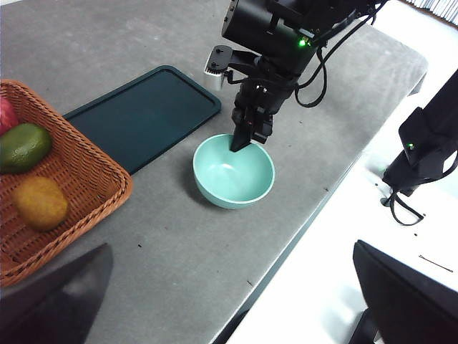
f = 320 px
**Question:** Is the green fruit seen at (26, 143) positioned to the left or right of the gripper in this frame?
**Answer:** left

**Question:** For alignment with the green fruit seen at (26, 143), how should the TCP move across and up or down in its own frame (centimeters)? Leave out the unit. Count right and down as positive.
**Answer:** [-28.2, 4.7]

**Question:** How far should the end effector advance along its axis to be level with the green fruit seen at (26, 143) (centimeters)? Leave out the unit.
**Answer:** 32.1

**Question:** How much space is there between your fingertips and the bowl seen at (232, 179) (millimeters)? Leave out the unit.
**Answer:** 398

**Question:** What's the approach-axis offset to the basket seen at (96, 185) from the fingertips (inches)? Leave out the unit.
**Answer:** 12.7

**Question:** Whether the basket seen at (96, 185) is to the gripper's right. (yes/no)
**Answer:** No

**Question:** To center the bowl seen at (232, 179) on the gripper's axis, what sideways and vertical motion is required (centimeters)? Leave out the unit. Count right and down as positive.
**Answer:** [-0.4, 12.2]

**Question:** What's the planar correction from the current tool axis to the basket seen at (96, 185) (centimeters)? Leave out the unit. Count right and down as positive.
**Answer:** [-19.8, 11.0]

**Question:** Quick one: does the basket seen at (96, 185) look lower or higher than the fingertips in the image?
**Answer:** Higher

